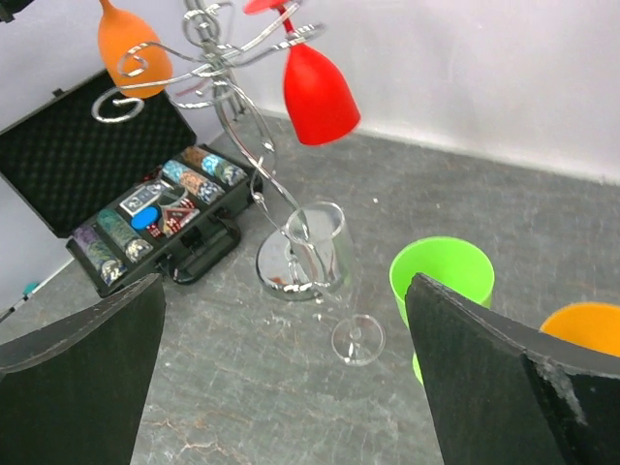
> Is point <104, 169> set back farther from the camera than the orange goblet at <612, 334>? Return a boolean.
True
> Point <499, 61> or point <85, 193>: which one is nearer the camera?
Point <499, 61>.
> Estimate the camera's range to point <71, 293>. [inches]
Around 28.6 inches.
